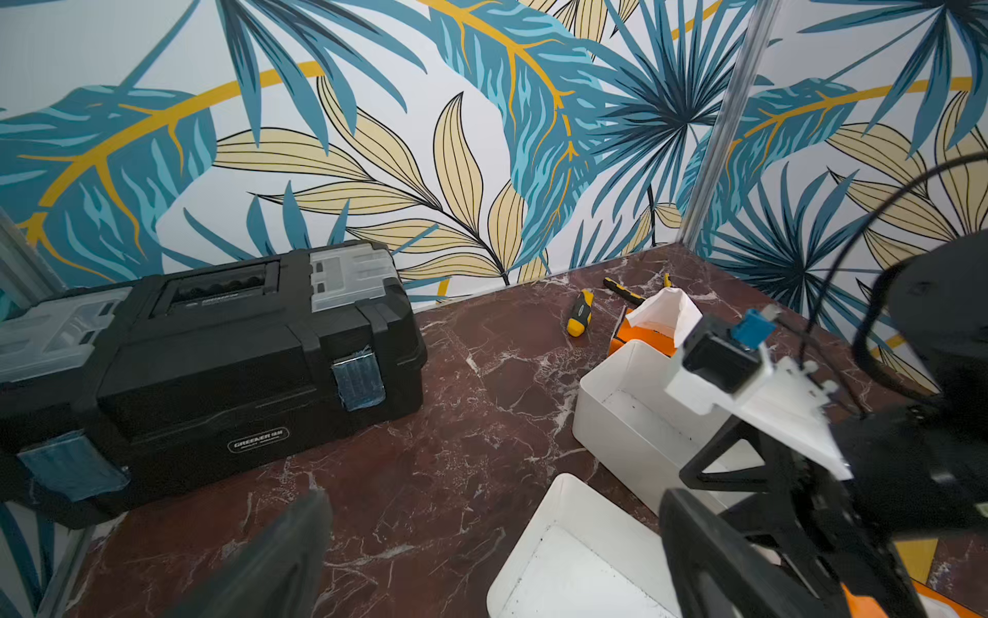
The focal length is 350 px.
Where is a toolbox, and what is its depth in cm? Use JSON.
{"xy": [170, 380], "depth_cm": 32.2}
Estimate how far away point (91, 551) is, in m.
0.36
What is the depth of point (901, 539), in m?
0.17
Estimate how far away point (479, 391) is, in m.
0.53
